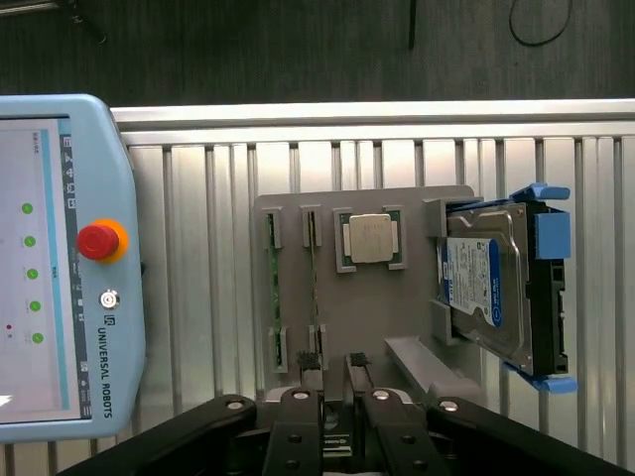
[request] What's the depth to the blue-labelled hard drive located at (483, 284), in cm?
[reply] In this image, the depth of the blue-labelled hard drive located at (483, 284) is roughly 27.5 cm.
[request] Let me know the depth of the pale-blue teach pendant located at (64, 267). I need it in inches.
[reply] Seen from the camera, the pale-blue teach pendant located at (64, 267) lies at a depth of 13.0 in.
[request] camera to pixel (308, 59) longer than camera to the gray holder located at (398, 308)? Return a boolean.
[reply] True
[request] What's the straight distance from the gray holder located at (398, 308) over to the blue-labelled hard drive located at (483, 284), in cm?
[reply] distance from the gray holder located at (398, 308) to the blue-labelled hard drive located at (483, 284) is roughly 10.9 cm
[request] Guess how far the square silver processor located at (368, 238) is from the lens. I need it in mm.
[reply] From the viewpoint of this photo, the square silver processor located at (368, 238) is 353 mm away.
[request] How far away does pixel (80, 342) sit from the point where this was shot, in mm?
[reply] Pixel (80, 342) lies at roughly 334 mm from the camera.
